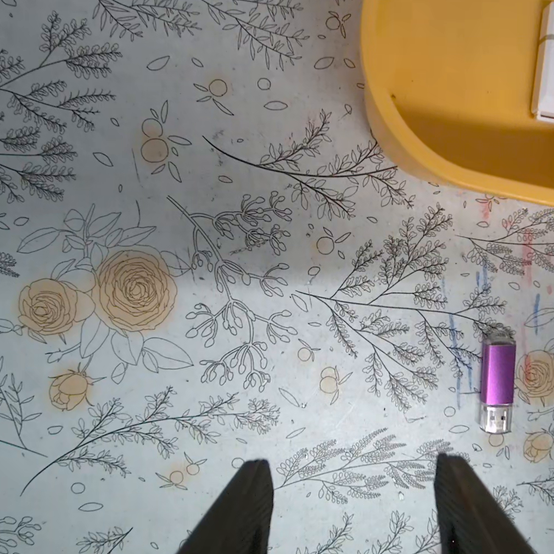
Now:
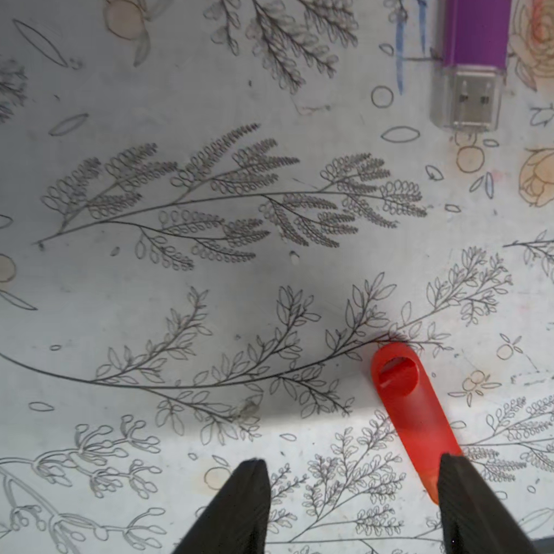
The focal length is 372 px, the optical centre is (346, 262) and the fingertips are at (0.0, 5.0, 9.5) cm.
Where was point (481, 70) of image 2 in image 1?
[501, 405]
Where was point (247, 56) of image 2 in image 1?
[384, 396]
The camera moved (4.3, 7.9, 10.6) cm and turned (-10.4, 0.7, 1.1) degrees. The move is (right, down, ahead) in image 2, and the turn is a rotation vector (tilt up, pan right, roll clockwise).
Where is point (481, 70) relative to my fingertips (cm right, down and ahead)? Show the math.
Same point in image 1: (501, 405)
Lens distortion: small, but non-square pixels can throw off triangulation
Depth ≈ 9.8 cm
Right of the camera ≈ 3.6 cm
Down from the camera ≈ -4.8 cm
Offset = (right, down, depth) - fingertips = (3.6, -4.8, 9.8) - (0.0, 5.0, 9.5) = (3.6, -9.8, 0.3) cm
Between the fingers? no
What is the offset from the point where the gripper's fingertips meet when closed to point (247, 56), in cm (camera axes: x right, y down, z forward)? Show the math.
Same point in image 1: (384, 396)
Lens distortion: small, but non-square pixels can throw off triangulation
Depth ≈ 9.6 cm
Right of the camera ≈ -2.6 cm
Down from the camera ≈ -5.0 cm
Offset = (right, down, depth) - fingertips = (-2.6, -5.0, 9.6) - (0.0, 5.0, 9.5) = (-2.6, -10.0, 0.1) cm
Between the fingers? no
